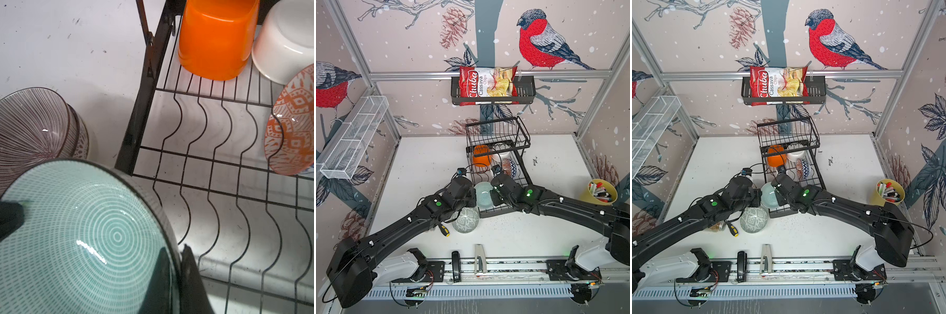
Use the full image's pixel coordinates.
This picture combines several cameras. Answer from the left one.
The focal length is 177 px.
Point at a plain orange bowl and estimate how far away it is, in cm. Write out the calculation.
Position in the image: (216, 40)
Endpoints: (180, 31), (253, 42)
Size in pixels = √((253 − 180)² + (42 − 31)²) = 74 px
Actual size ≈ 9.8 cm
Distance from the camera = focal length × actual size ÷ size in pixels = 177 × 9.8 ÷ 74 = 23.4 cm
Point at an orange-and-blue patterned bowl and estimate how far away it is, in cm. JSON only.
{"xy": [311, 119], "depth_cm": 22.8}
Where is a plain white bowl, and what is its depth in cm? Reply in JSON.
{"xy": [300, 40], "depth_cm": 21.8}
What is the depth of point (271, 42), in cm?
22.9
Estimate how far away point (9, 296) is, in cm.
10.4
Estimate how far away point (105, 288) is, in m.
0.125
